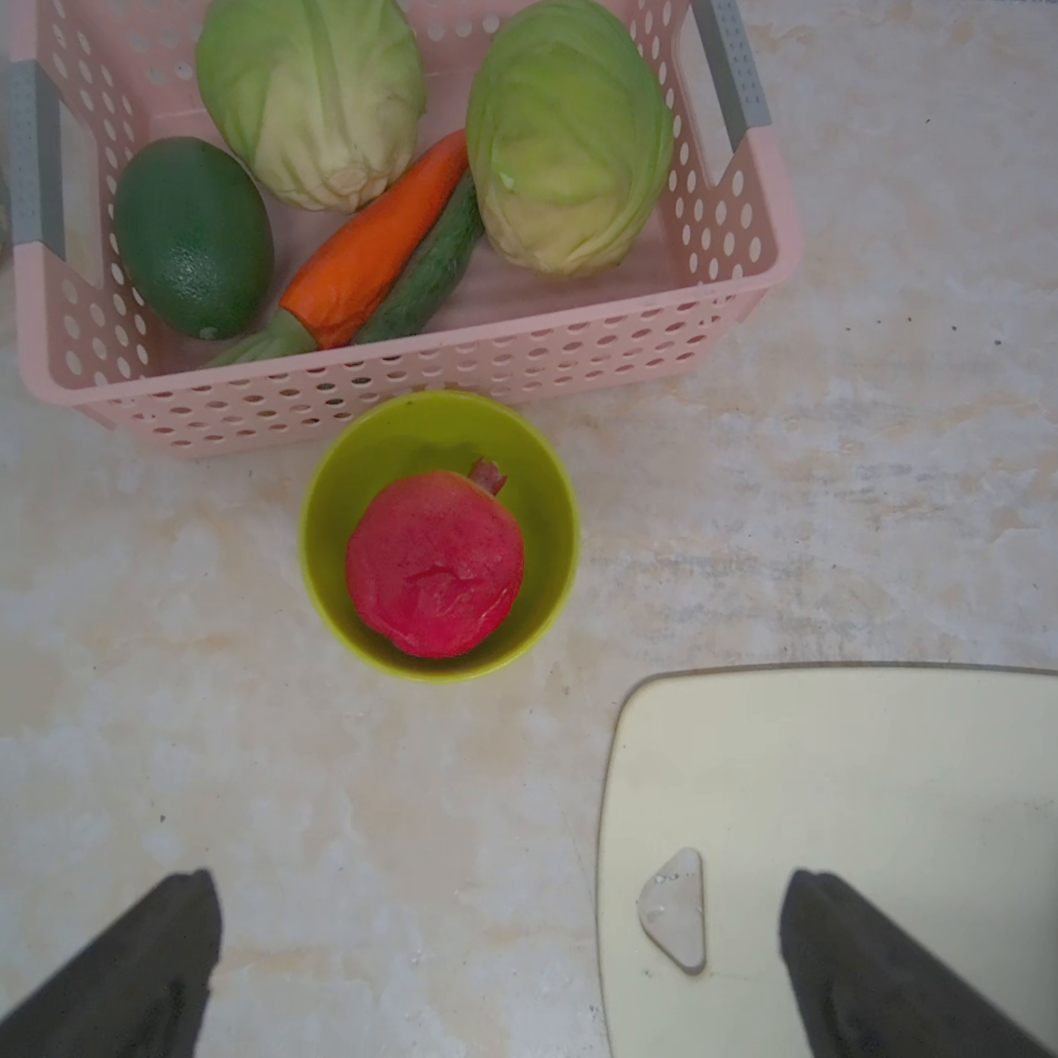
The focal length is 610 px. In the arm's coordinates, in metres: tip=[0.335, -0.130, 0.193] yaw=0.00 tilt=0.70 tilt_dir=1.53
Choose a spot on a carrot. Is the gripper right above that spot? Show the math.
Carrot: pixel (382, 237)
Going straight down, the gripper lands at: (465, 758)
Offset right in the image ≈ -0.039 m
Offset up in the image ≈ 0.222 m
Image right, in the arm's axes = (cos(yaw), sin(yaw)) = (cos(0.00), sin(0.00)) = (1.000, 0.000)
Image up, in the arm's axes = (-sin(yaw), cos(yaw)) = (0.000, 1.000)
Move = offset right × image right + offset up × image up = -0.039 × (1.000, 0.000) + 0.222 × (0.000, 1.000) = (-0.039, 0.222) m
New position = tip + move = (0.335, -0.130) + (-0.039, 0.222) = (0.296, 0.092) m
Distance to move = √((-0.039)² + 0.222²) = 0.225 m
Lined up (within 0.02 m)? 0.225 ≥ 0.02, so no
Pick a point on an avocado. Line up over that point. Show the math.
Avocado: pixel (194, 237)
Going straight down, the gripper lands at: (465, 758)
Offset right in the image ≈ -0.114 m
Offset up in the image ≈ 0.202 m
Image right, in the arm's axes = (cos(yaw), sin(yaw)) = (cos(0.00), sin(0.00)) = (1.000, 0.000)
Image up, in the arm's axes = (-sin(yaw), cos(yaw)) = (0.000, 1.000)
Move = offset right × image right + offset up × image up = -0.114 × (1.000, 0.000) + 0.202 × (0.000, 1.000) = (-0.114, 0.202) m
New position = tip + move = (0.335, -0.130) + (-0.114, 0.202) = (0.221, 0.072) m
Distance to move = √((-0.114)² + 0.202²) = 0.232 m
Lined up before the move (within 0.02 m)? 0.232 ≥ 0.02, so no
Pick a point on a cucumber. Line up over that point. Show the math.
Cucumber: pixel (430, 269)
Going straight down, the gripper lands at: (465, 758)
Offset right in the image ≈ -0.016 m
Offset up in the image ≈ 0.210 m
Image right, in the arm's axes = (cos(yaw), sin(yaw)) = (cos(0.00), sin(0.00)) = (1.000, 0.000)
Image up, in the arm's axes = (-sin(yaw), cos(yaw)) = (0.000, 1.000)
Move = offset right × image right + offset up × image up = -0.016 × (1.000, 0.000) + 0.210 × (0.000, 1.000) = (-0.016, 0.210) m
New position = tip + move = (0.335, -0.130) + (-0.016, 0.210) = (0.319, 0.080) m
Distance to move = √((-0.016)² + 0.210²) = 0.211 m
Lined up before the move (within 0.02 m)? 0.211 ≥ 0.02, so no
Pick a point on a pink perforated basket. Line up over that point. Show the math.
Pink perforated basket: pixel (400, 384)
Going straight down, the gripper lands at: (465, 758)
Offset right in the image ≈ -0.027 m
Offset up in the image ≈ 0.145 m
Image right, in the arm's axes = (cos(yaw), sin(yaw)) = (cos(0.00), sin(0.00)) = (1.000, 0.000)
Image up, in the arm's axes = (-sin(yaw), cos(yaw)) = (0.000, 1.000)
Move = offset right × image right + offset up × image up = -0.027 × (1.000, 0.000) + 0.145 × (0.000, 1.000) = (-0.027, 0.145) m
New position = tip + move = (0.335, -0.130) + (-0.027, 0.145) = (0.308, 0.015) m
Distance to move = √((-0.027)² + 0.145²) = 0.147 m
Lined up before the move (within 0.02 m)? 0.147 ≥ 0.02, so no
